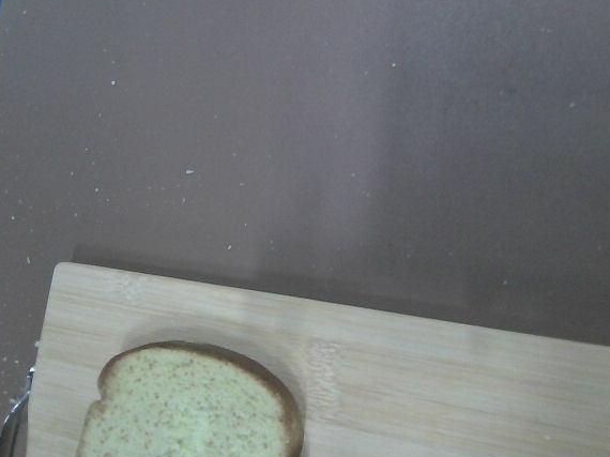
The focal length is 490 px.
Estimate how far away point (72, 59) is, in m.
0.323
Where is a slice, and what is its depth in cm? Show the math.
Pixel: (179, 401)
Edges: (96, 402), (294, 402)
Span in the image = 294 - 96 = 198 px
True span ≈ 10.0 cm
Distance = focal length * true span / span in the image = 490 * 10.0 / 198 = 24.7 cm
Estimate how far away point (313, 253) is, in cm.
26.8
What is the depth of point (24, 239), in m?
0.312
